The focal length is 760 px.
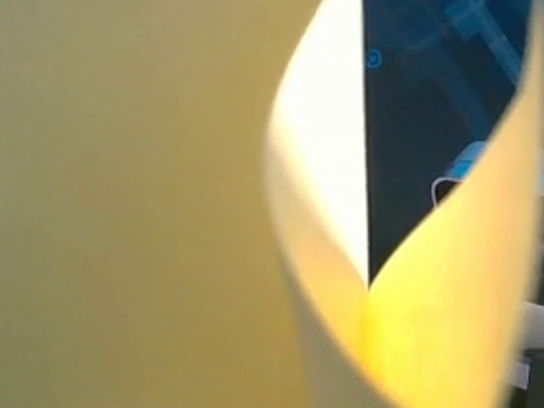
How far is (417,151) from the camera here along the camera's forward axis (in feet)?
2.310

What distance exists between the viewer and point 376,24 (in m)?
0.693

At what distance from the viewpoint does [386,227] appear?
2.414 ft

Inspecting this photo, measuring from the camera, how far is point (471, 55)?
65.9cm

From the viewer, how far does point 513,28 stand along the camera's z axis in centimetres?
63.5

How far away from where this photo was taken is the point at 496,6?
2.094 ft

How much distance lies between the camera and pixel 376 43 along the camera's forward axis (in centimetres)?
69.7
